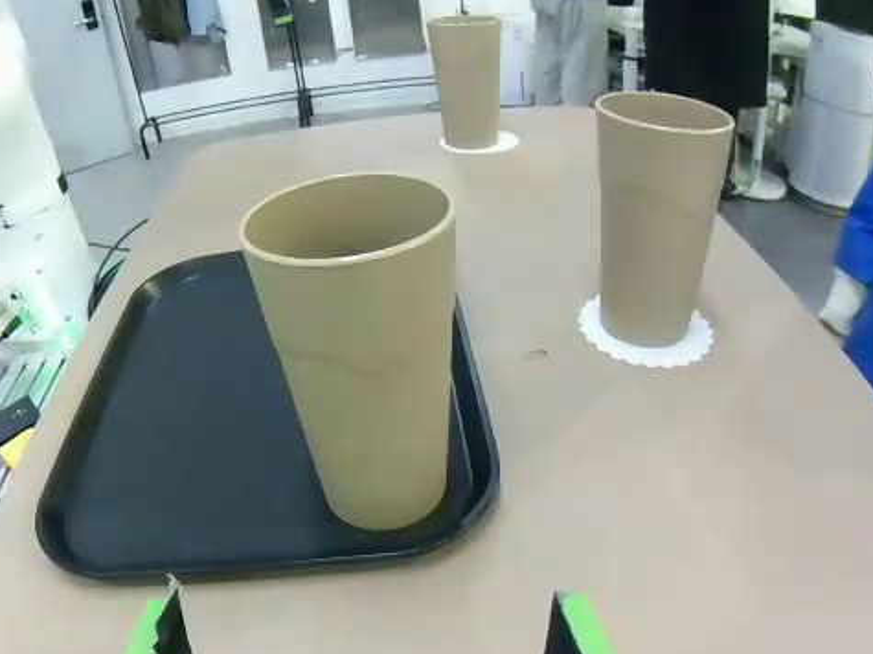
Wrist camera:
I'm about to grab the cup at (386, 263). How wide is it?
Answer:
72 millimetres
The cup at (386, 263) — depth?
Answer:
222 millimetres
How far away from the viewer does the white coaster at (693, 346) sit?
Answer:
412 millimetres
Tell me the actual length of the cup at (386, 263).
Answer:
168 millimetres
